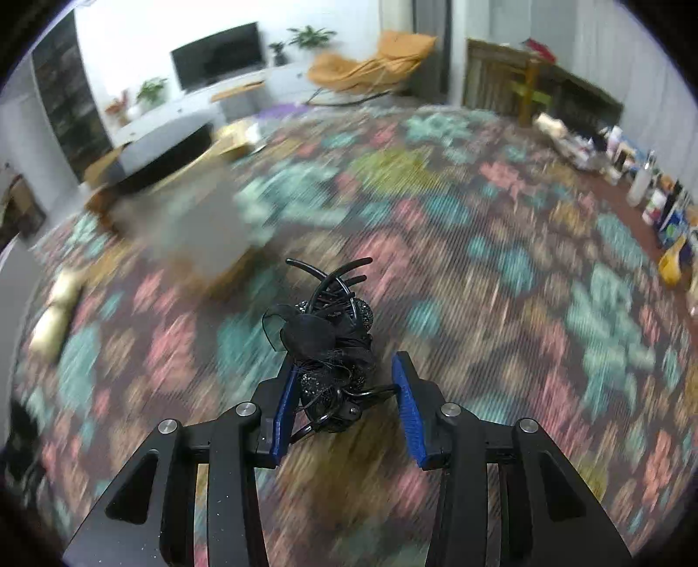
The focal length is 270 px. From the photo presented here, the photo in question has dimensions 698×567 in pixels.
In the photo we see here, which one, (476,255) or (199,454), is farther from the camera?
(476,255)

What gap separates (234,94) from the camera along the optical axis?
1745 mm

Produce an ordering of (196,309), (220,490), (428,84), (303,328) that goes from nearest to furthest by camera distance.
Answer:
1. (220,490)
2. (303,328)
3. (196,309)
4. (428,84)

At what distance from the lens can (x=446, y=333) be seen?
0.152 meters

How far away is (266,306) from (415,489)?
0.460ft

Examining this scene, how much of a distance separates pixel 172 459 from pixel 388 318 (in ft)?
0.443

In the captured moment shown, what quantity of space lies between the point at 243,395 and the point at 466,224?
206mm

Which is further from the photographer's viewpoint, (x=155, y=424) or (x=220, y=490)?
(x=155, y=424)

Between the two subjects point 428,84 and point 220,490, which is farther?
point 428,84

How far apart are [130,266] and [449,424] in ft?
0.959

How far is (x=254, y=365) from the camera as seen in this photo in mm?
147

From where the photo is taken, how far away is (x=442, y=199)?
0.737 feet

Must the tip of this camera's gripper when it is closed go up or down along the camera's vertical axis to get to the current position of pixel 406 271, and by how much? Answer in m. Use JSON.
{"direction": "up", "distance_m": 0.048}

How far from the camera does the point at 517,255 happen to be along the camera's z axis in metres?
0.182

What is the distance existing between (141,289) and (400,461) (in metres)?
0.237

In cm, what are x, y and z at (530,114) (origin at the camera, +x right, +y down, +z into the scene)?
(120.0, -112.8, 115.1)

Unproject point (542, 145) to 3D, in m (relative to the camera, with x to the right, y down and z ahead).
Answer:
(0.339, -0.245, 0.320)

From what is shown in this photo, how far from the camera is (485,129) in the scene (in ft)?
1.096

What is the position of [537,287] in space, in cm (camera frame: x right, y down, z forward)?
(14.3, -0.1, 16.4)

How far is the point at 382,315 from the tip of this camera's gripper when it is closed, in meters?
0.044

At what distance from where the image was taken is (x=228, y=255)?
0.512 feet

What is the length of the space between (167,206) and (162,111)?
109.67 inches

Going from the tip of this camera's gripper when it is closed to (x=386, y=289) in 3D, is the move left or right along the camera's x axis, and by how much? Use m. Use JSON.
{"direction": "right", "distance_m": 0.026}

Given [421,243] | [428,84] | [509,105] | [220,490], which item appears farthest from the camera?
[428,84]

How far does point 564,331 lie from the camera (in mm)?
141

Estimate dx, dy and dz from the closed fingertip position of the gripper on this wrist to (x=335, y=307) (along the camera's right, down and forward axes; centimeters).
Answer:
(-0.6, -2.7, 0.5)

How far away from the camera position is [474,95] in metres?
1.500
